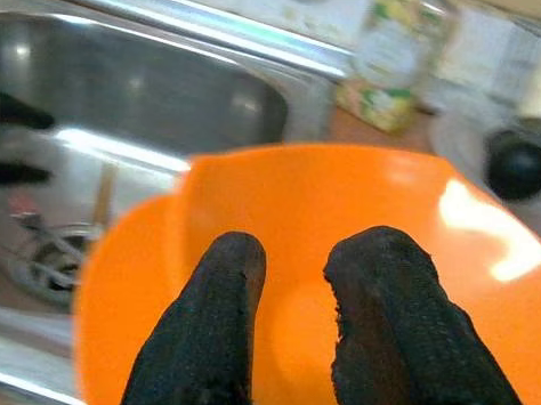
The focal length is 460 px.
Q: Find the depth of the spot at pixel column 497, row 227.
A: ~238 mm.
Q: Distance of the spot at pixel column 32, row 227 from camera < 280 mm?
A: No.
Q: Please report the distance between the lens and the spot at pixel column 134, row 128.
A: ~559 mm.
Q: Okay, the spot at pixel column 190, row 10 versus the spot at pixel column 29, row 285: which one's closer to the camera?
A: The spot at pixel column 29, row 285.
Q: Calculate the distance from the spot at pixel column 154, row 183 to the spot at pixel column 190, row 10.
A: ~213 mm.
Q: Give me the depth of the spot at pixel column 164, row 175.
A: ~557 mm.
Q: Tell me how far into the scene the spot at pixel column 154, row 183 sits, measured from the camera.
A: ~545 mm.
Q: I need the actual distance from the spot at pixel column 29, row 285 to the spot at pixel column 164, row 175, not the on-screen one.
A: ~201 mm.
